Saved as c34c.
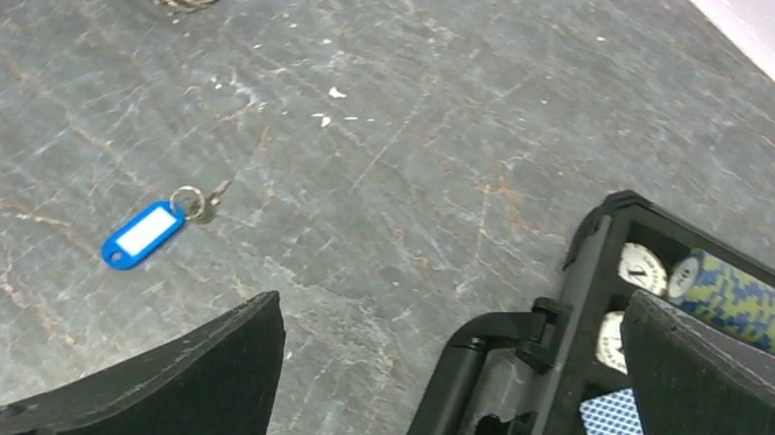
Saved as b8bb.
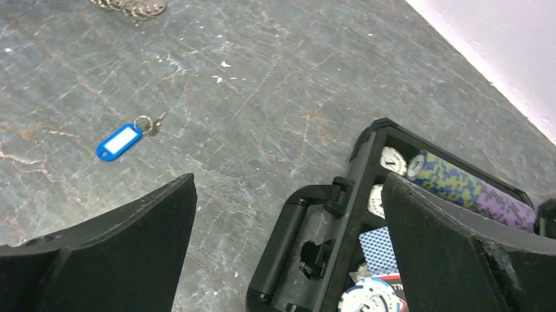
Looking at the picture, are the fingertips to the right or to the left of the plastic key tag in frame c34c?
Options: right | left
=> right
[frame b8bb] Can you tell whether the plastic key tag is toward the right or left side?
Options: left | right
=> left
